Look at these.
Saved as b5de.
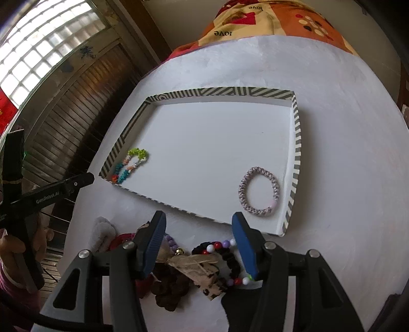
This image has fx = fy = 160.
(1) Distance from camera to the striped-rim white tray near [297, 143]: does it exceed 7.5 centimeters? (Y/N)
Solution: Y
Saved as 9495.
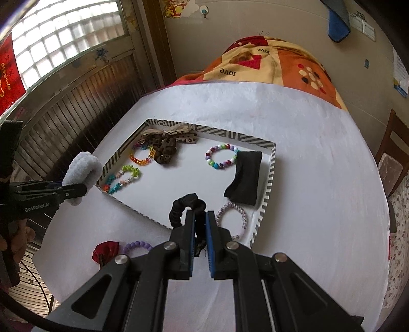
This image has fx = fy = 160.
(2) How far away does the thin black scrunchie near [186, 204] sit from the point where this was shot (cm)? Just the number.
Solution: 12.2
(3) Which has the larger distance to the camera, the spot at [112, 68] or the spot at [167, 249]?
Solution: spot at [112, 68]
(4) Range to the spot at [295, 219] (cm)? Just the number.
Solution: 22.5
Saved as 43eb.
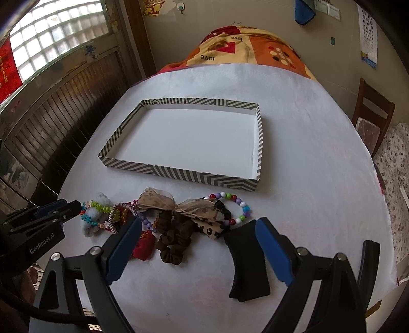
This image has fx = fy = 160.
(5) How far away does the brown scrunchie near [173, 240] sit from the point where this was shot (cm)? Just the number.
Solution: 19.9
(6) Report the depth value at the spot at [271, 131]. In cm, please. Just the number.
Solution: 32.8
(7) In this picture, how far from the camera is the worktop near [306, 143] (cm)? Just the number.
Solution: 29.9
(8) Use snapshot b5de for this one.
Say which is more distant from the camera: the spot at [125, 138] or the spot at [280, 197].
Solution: spot at [125, 138]
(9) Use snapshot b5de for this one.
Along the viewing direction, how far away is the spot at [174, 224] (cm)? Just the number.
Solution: 21.1
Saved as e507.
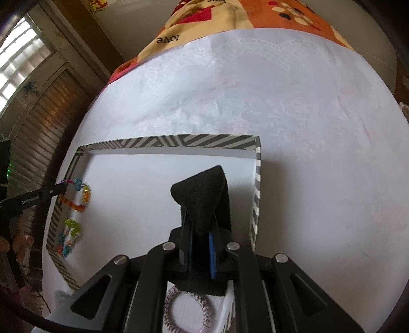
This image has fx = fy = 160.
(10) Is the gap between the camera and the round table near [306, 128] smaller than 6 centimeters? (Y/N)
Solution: N
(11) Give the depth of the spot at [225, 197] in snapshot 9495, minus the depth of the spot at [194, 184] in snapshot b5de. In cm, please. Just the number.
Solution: 4.1
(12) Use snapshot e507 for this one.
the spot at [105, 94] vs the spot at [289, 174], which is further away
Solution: spot at [105, 94]
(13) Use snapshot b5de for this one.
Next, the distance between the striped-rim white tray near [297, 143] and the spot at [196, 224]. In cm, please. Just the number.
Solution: 17.1
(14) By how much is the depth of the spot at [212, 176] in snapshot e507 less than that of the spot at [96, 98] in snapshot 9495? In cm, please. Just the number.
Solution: 32.6
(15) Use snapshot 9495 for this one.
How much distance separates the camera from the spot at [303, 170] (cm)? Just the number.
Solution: 27.7
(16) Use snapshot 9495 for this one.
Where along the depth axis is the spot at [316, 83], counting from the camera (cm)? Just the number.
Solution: 35.5
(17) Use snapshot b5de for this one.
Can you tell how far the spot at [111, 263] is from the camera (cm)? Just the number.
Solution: 5.8
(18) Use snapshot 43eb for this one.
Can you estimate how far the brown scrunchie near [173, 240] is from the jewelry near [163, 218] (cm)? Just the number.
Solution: 3.6
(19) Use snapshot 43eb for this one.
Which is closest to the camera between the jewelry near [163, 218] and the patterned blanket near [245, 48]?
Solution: jewelry
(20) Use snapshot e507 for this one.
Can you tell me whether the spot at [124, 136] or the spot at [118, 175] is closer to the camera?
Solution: spot at [118, 175]
